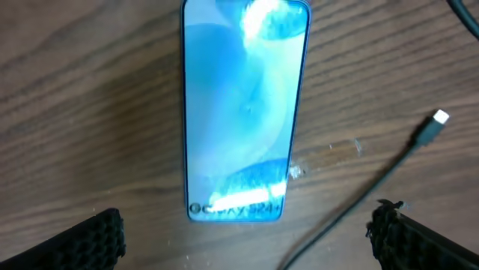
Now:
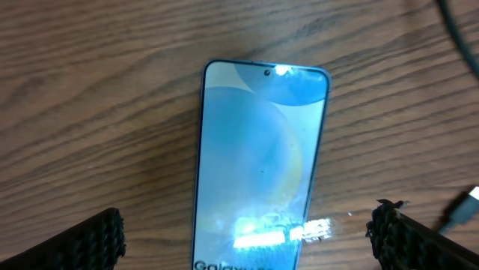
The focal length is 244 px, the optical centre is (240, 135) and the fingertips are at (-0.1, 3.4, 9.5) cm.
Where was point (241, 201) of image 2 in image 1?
[228, 144]
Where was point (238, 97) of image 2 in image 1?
[218, 34]
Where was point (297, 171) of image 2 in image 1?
[281, 108]
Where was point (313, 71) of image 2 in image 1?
[293, 2]
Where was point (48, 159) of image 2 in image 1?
[22, 117]
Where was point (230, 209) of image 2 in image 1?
[218, 153]
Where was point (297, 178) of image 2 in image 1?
[281, 115]
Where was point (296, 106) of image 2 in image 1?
[276, 40]
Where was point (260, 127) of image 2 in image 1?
[241, 66]
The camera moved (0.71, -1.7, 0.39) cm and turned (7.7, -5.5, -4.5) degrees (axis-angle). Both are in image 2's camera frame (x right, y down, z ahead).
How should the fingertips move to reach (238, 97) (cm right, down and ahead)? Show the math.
Same point in image 1: (218, 34)
Lens distortion: small
With the camera's turn undone = (218, 34) rotated by (-7.7, 5.5, 4.5) degrees = (248, 70)
Parallax in y = 70 − 97 = -27 px
Pixels from centre = 70 − 135 = -65 px
Depth = (focal length × move down − pixels from centre × move ahead) / parallax = (244 × (-1.7) − (-65) × 0.39) / (-27) = (-414.8 − (-25.35)) / (-27) = -389.45 / (-27) = 14.4 cm
Right of the camera = (x − centre x) × depth / focal length = (238 − 240) × 14.4 / 244 = -0.1 cm
Down from the camera = (y − centre y) × depth / focal length = (97 − 135) × 14.4 / 244 = -2.2 cm
From the fingertips = (right, down, depth) − fingertips = (-0.1, -2.2, 14.4) − (-0.1, 3.4, 9.5) = (0.0, -5.6, 4.9) cm
If I closed now, would that point be between the fingertips? no
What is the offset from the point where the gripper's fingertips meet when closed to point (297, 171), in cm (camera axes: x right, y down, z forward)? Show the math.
Same point in image 1: (281, 108)
Lens distortion: small
With the camera's turn undone = (281, 108) rotated by (-7.7, 5.5, 4.5) degrees = (306, 145)
Parallax in y = 145 − 171 = -26 px
Pixels from centre = 145 − 135 = 10 px
Depth = (focal length × move down − pixels from centre × move ahead) / parallax = (244 × (-1.7) − 10 × 0.39) / (-26) = (-414.8 − 3.9) / (-26) = -418.7 / (-26) = 16.1 cm
Right of the camera = (x − centre x) × depth / focal length = (297 − 240) × 16.1 / 244 = 3.8 cm
Down from the camera = (y − centre y) × depth / focal length = (171 − 135) × 16.1 / 244 = 2.4 cm
From the fingertips = (right, down, depth) − fingertips = (3.8, 2.4, 16.1) − (-0.1, 3.4, 9.5) = (3.9, -1.0, 6.6) cm
If I closed now, would that point be between the fingertips? no
